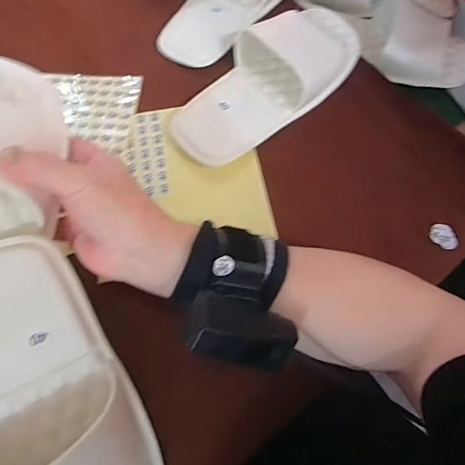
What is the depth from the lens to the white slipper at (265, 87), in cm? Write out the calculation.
Opposite edges: (173, 140), (348, 23)
Actual size across the line of sight ≈ 21.1 cm
Size in pixels = √((348 − 173)² + (140 − 23)²) = 211 px
Focal length ≈ 400 px
Depth = focal length × actual size / size in pixels = 400 × 21.1 / 211 = 40.0 cm
